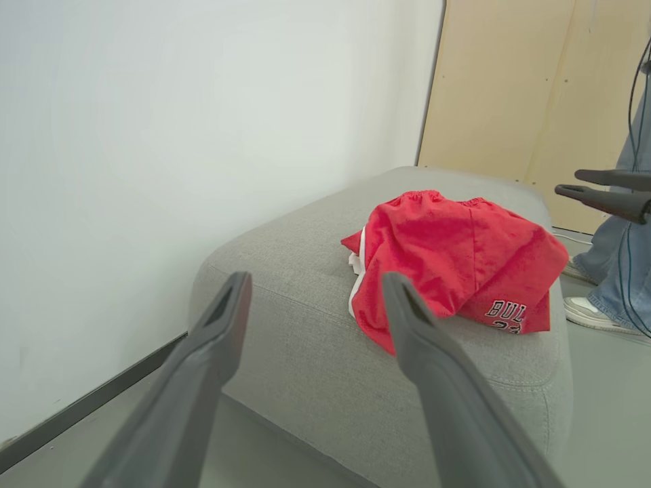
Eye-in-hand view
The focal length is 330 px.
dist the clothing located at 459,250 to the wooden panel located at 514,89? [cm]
179.4 centimetres
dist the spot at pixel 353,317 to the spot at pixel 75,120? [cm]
54.0 centimetres
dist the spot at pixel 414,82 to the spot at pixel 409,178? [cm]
87.6 centimetres
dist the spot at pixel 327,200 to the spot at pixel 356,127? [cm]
58.1 centimetres
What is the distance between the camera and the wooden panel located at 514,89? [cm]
174.4 centimetres
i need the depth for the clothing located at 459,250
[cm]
39.2 centimetres
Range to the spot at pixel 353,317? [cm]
43.0 centimetres
